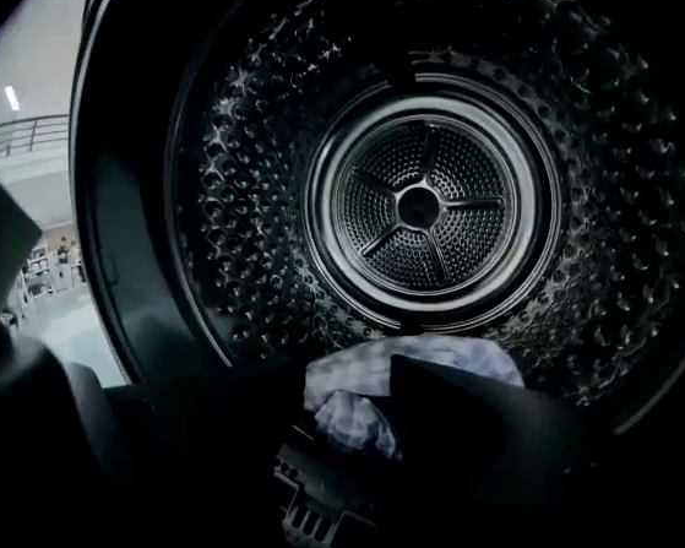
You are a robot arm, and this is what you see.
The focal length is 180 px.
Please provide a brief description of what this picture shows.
The picture shows the dark interior of a laundry machine's metal drum, with a pale piece of fabric lying near the black parts of a gripper at the bottom.
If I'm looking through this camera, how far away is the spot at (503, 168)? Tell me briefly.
Close to 30.5 centimeters.
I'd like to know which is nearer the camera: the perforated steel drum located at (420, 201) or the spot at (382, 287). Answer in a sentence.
It looks like the perforated steel drum located at (420, 201) is nearer.
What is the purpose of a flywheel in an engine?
A flywheel stores rotational energy and helps to keep the engine's speed steady.
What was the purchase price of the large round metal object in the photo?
The photo does not reveal that.
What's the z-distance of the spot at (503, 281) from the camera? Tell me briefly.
About 35.3 centimeters.
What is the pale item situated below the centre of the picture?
It is a crumpled piece of pale, checked cloth.
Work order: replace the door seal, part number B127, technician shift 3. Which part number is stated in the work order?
B127
